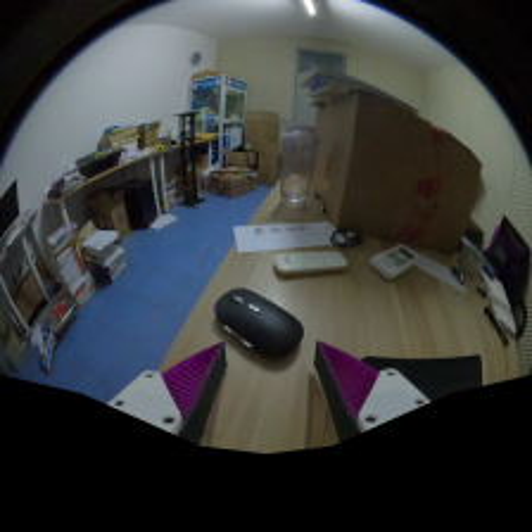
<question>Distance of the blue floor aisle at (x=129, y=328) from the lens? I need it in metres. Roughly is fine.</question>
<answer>0.96 m.</answer>
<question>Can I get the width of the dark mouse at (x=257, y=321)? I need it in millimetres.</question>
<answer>54 mm.</answer>
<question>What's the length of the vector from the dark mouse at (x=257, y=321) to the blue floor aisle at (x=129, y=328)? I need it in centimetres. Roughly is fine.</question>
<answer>112 cm.</answer>
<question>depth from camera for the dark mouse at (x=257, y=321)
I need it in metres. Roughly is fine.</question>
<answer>0.21 m.</answer>
